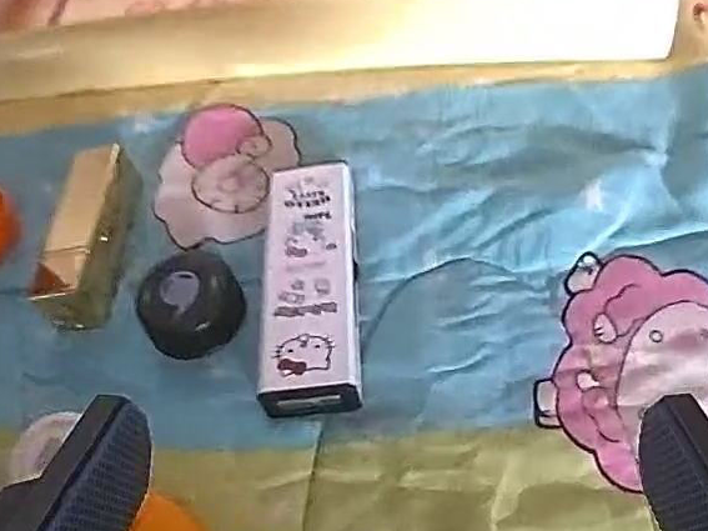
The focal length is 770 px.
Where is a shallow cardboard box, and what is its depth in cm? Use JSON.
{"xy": [316, 43], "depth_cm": 26.9}
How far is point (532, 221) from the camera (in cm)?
22.1
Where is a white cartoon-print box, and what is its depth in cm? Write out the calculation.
Location: (310, 286)
Endpoints: (261, 290), (355, 290)
Size in the image = 355 − 261 = 94 px
Real size ≈ 2.5 cm
Distance = focal length × real size / size in the image = 770 × 2.5 / 94 = 20.5 cm
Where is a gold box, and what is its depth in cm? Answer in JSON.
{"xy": [90, 235], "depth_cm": 21.5}
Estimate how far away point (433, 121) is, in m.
0.255
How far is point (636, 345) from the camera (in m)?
0.191
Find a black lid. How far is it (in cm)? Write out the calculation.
Location: (191, 302)
Endpoints: (145, 332), (235, 275)
Size in the image = √((235 − 145)² + (332 − 275)²) = 107 px
Real size ≈ 2.9 cm
Distance = focal length × real size / size in the image = 770 × 2.9 / 107 = 20.9 cm
